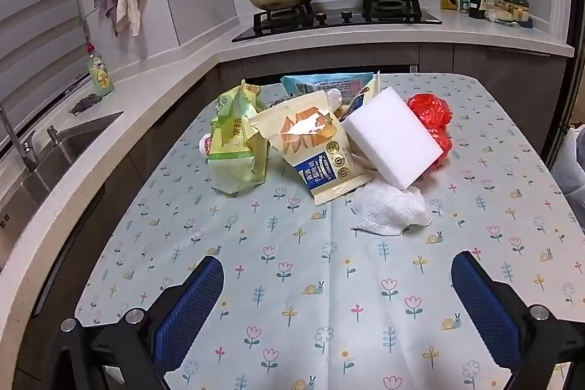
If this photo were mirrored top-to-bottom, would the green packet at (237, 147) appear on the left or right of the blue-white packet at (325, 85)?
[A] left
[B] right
A
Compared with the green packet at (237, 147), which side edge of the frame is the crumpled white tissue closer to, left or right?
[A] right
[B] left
A
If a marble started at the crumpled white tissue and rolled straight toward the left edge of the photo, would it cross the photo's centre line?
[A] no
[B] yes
B
